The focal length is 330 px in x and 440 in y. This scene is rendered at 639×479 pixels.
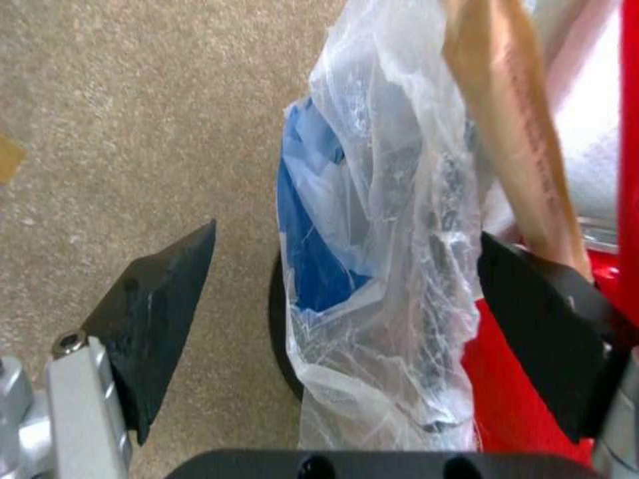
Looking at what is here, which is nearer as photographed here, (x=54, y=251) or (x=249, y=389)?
(x=54, y=251)

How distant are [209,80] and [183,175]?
7.8 cm

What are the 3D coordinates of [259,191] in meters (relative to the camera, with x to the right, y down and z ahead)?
(-0.059, -0.037, 0.339)

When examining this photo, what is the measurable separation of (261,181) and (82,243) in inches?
6.42

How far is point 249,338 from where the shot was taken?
329 millimetres

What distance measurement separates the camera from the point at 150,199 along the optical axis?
0.30m

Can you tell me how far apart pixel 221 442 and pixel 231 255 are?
5.34 inches

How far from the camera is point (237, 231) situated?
1.073ft

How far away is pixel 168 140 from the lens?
1.005 feet

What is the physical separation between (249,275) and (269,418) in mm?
113

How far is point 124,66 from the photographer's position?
0.30m

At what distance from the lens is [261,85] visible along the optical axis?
0.35 metres

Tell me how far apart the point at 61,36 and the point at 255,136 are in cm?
17.5

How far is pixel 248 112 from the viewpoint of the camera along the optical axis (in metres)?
0.34

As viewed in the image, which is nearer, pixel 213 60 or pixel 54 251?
pixel 54 251

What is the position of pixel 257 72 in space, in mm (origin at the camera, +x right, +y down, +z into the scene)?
(-63, -133, 347)

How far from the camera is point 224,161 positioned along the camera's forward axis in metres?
0.33

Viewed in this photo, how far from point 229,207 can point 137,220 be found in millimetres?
82

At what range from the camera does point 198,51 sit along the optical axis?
323 millimetres

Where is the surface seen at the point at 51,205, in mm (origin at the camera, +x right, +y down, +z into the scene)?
(-221, -21, 270)
